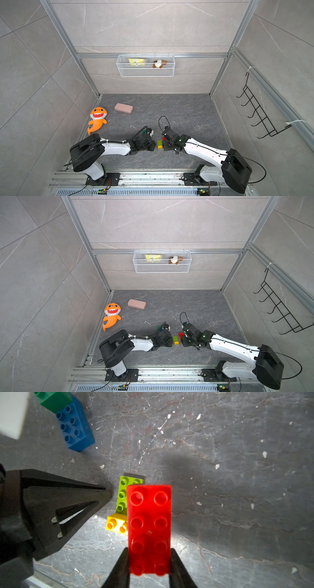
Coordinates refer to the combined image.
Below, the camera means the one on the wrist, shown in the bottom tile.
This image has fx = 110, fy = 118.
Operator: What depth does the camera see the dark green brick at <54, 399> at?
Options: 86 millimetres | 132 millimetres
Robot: 132 millimetres
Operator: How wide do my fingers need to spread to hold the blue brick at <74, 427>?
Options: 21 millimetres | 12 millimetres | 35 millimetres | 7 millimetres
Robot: 35 millimetres
